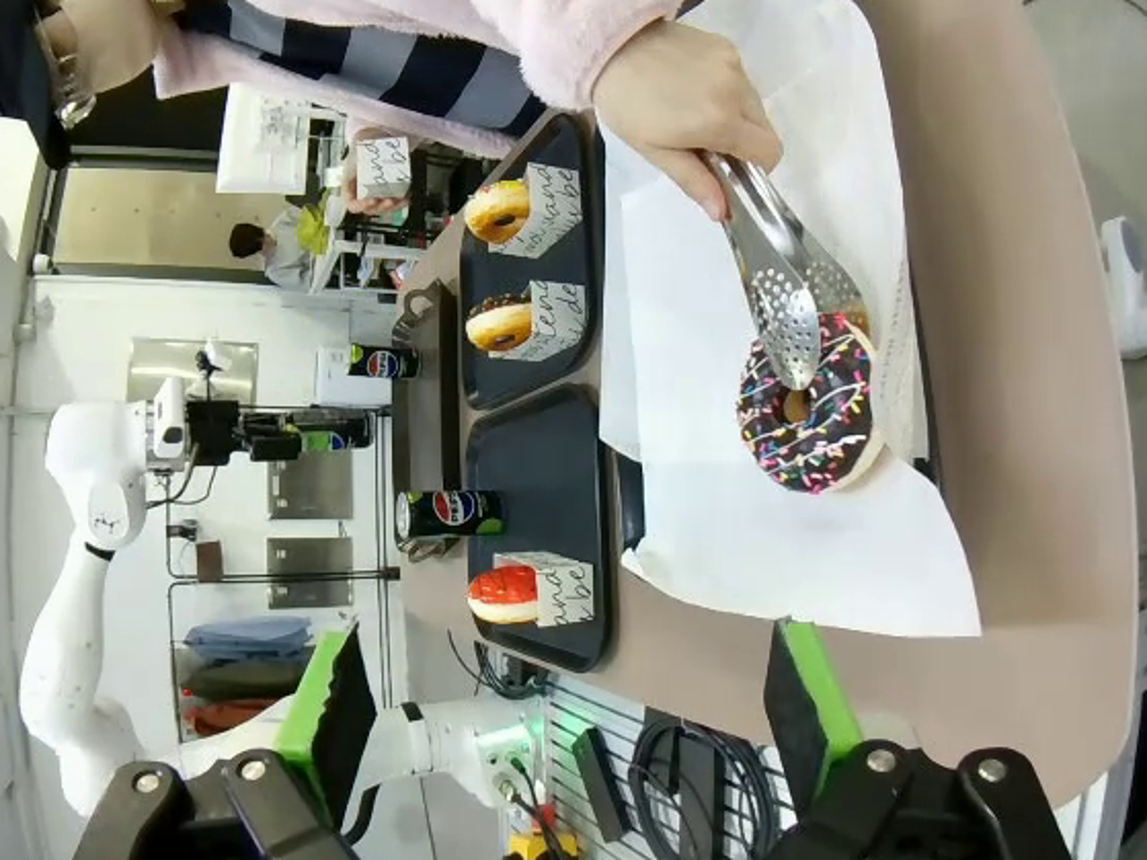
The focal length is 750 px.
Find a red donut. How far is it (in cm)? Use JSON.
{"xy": [505, 592], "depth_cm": 63.3}
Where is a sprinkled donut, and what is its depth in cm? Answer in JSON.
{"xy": [811, 430], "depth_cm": 34.5}
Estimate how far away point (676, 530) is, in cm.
49.8
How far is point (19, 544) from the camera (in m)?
3.261
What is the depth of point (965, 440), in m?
0.309
